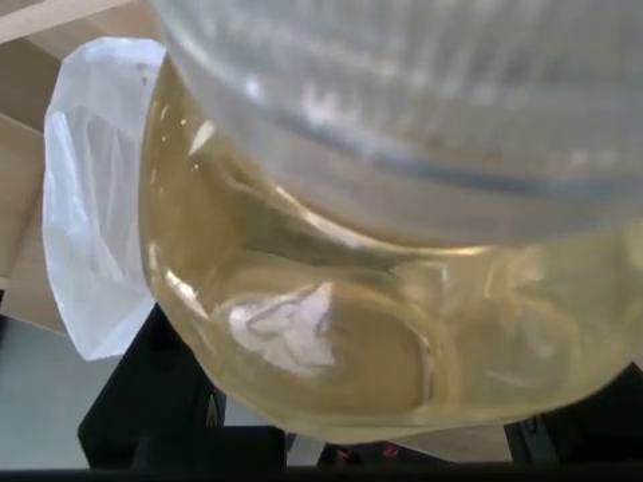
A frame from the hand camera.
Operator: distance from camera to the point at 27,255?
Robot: Approximately 0.780 m.
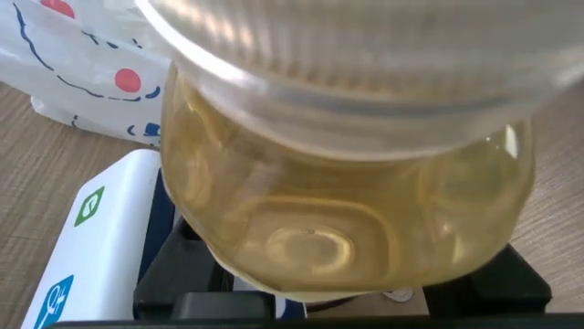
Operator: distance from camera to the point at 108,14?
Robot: Approximately 0.157 m.
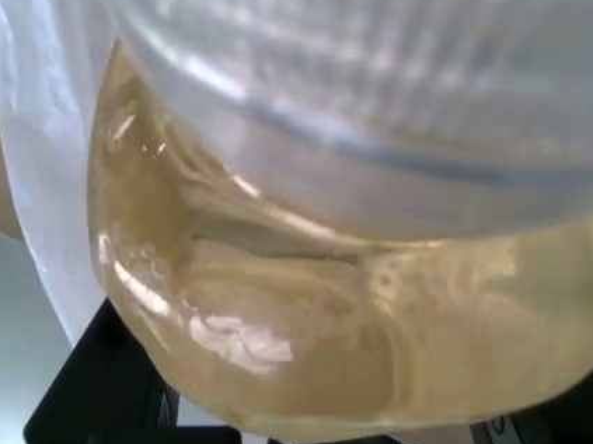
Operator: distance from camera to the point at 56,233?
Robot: Approximately 0.259 m.
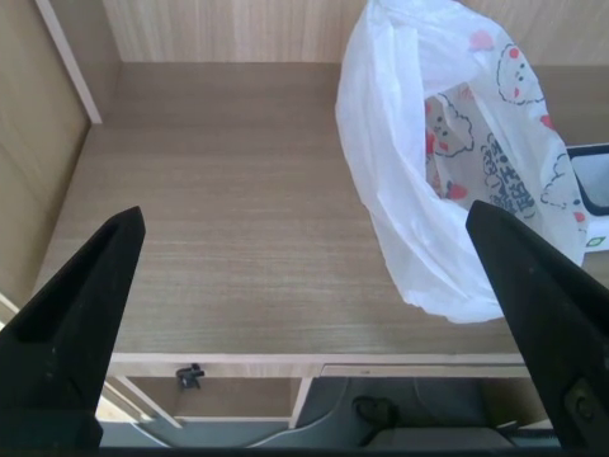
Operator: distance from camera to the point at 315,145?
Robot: Approximately 0.580 m.
